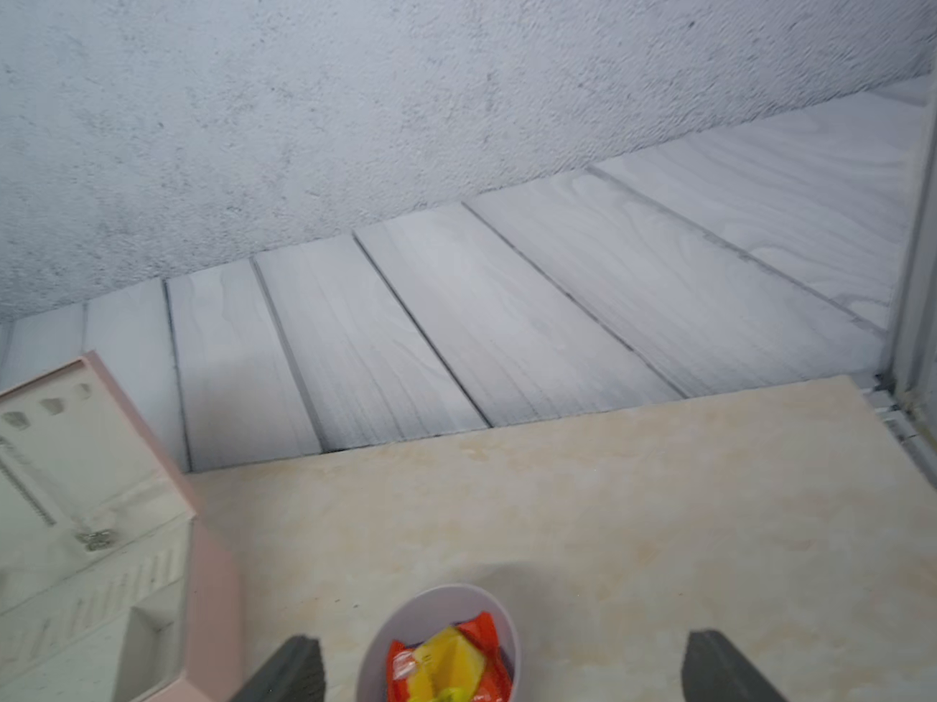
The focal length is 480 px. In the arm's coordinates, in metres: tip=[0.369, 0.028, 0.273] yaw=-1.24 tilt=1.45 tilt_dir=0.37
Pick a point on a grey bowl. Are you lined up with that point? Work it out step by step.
Grey bowl: at (372, 692)
Spot straight below the gripper: below the picture
Error right in the picture: about -0.148 m
Error up in the picture: about 0.099 m
Picture right, in the arm's axes = (cos(yaw), sin(yaw)) = (cos(-1.24), sin(-1.24)) = (0.325, -0.946)
Picture up, in the arm's axes = (-sin(yaw), cos(yaw)) = (0.946, 0.325)
Move = error right * picture right + error up * picture up = -0.148 * (0.325, -0.946) + 0.099 * (0.946, 0.325) = (0.046, 0.172) m
Goal = tip + move = (0.369, 0.028) + (0.046, 0.172) = (0.415, 0.200) m
Distance to move = sqrt(0.046^2 + 0.172^2) = 0.178 m
Lined up (within 0.02 m)? 0.178 >= 0.02, so no
